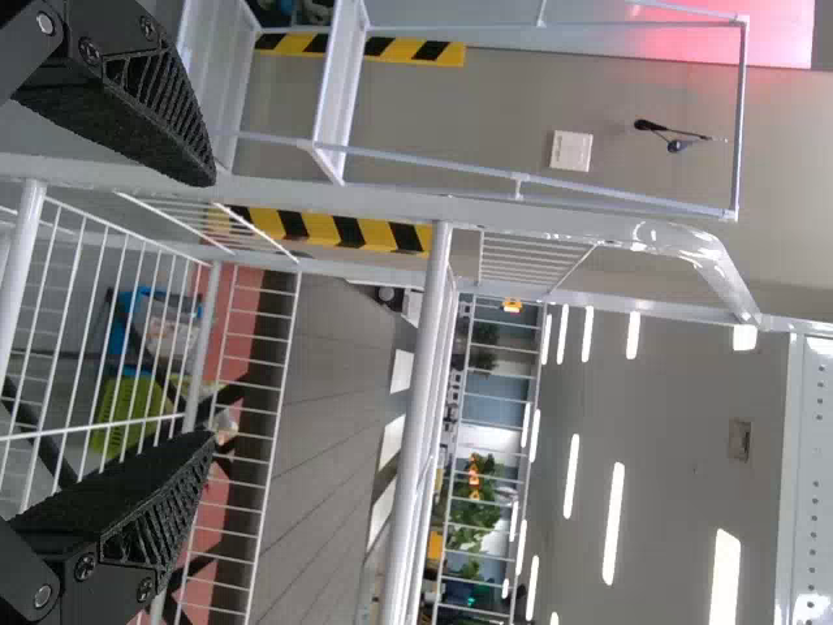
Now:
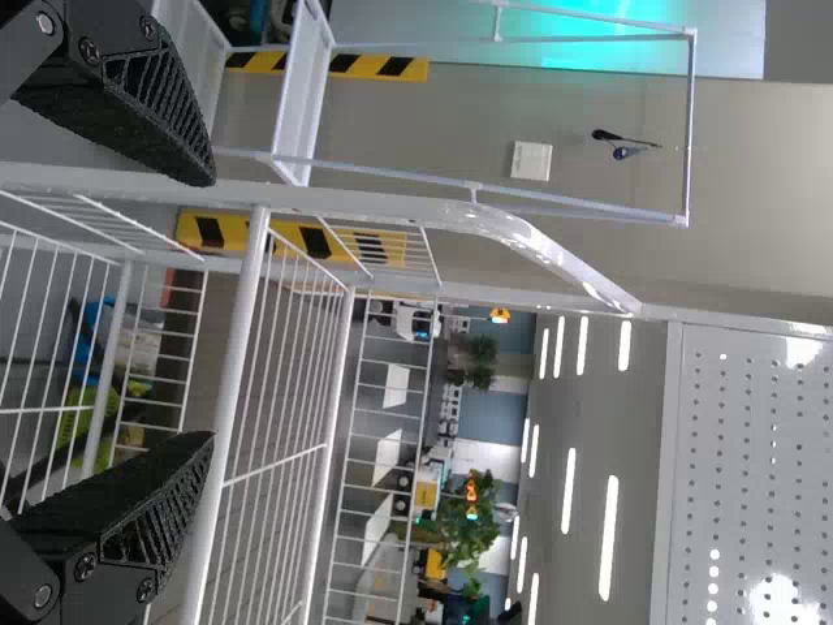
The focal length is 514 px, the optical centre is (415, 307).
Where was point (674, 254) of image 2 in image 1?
hidden
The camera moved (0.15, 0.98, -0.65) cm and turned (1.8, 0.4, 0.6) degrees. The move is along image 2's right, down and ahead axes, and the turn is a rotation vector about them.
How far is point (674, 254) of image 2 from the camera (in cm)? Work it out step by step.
Match in image 1: hidden, so can't triangulate
Depth by eye ≈ 152.4 cm
